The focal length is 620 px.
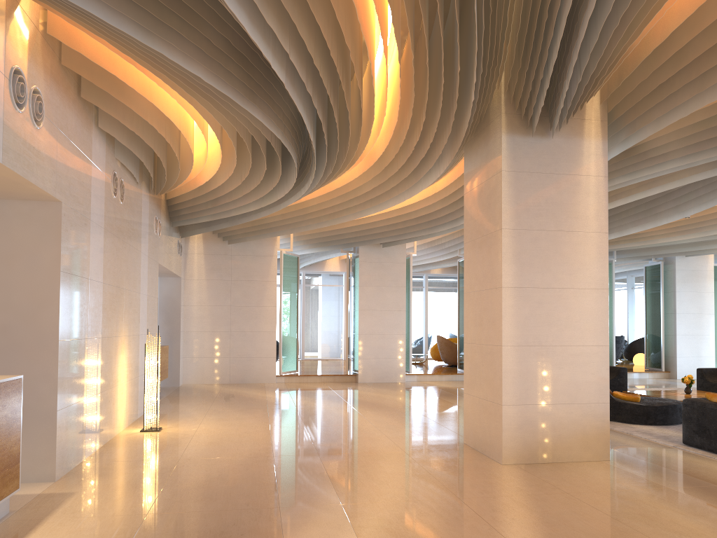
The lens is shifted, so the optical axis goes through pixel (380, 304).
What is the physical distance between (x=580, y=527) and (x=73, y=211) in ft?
17.9

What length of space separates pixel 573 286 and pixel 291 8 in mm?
4068

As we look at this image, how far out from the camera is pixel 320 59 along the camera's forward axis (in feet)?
18.0

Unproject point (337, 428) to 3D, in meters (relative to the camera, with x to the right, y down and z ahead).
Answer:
(-0.60, 1.76, 8.84)

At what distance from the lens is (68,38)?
550 centimetres

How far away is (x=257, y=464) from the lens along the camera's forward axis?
21.3ft

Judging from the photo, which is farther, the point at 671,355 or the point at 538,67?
the point at 671,355

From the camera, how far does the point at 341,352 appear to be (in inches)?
929

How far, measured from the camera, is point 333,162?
8.63 m

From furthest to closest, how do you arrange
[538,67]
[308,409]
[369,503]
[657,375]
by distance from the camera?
1. [657,375]
2. [308,409]
3. [538,67]
4. [369,503]

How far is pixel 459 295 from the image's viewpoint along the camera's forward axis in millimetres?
17712

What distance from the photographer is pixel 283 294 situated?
52.9 ft

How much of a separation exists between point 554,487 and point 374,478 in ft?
5.46

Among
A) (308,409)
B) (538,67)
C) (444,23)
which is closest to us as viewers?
(538,67)

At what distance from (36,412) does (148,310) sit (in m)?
4.93

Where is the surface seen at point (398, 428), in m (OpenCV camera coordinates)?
(0.27, 1.76, 8.87)

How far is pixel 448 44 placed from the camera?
701cm

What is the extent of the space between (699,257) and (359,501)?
16194mm

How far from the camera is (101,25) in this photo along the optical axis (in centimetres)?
460

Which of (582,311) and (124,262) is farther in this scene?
(124,262)

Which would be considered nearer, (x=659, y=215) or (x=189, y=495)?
(x=189, y=495)

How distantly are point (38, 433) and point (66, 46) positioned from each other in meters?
3.58

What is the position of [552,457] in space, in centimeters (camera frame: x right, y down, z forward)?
(184, 163, 665)
